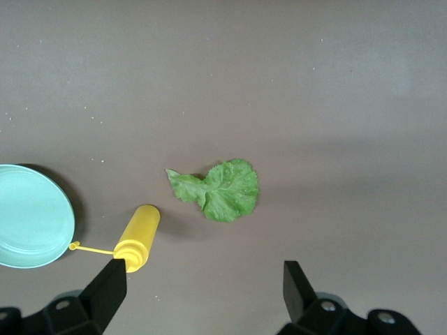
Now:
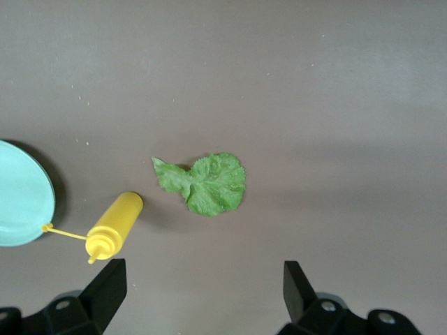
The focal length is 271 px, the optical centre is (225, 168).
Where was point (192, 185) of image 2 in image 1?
[207, 193]
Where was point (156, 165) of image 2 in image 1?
[170, 176]
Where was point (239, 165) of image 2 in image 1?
[251, 170]
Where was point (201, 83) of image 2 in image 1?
[209, 94]
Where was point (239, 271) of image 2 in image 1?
[259, 273]
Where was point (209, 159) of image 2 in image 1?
[222, 166]
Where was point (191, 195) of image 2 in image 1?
[207, 203]
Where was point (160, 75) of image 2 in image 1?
[169, 89]
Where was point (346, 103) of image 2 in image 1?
[348, 102]
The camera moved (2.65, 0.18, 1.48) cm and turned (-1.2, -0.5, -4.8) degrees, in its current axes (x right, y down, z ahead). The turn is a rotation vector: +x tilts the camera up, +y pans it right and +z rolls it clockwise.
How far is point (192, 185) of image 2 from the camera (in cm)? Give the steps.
Same point in image 1: (207, 193)
Lens distortion: small
Without the rotation = (207, 193) rotated by (1.2, 0.5, 4.8) degrees = (208, 186)
Parallax in x = 208 − 192 = 16 px
Pixels from centre = 208 − 225 = -17 px
Depth = (focal length × move right − pixels from centre × move ahead) / parallax = (271 × 2.65 − (-17) × 1.48) / 16 = (718.15 − (-25.16)) / 16 = 743.31 / 16 = 46.5 cm
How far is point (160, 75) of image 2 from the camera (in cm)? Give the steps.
Same point in image 1: (169, 89)
Lens distortion: small
Without the rotation = (169, 89) rotated by (1.2, 0.5, 4.8) degrees = (178, 79)
Parallax in x = 178 − 160 = 18 px
Pixels from centre = 178 − 225 = -47 px
Depth = (focal length × move right − pixels from centre × move ahead) / parallax = (271 × 2.65 − (-47) × 1.48) / 18 = (718.15 − (-69.56)) / 18 = 787.71 / 18 = 43.8 cm
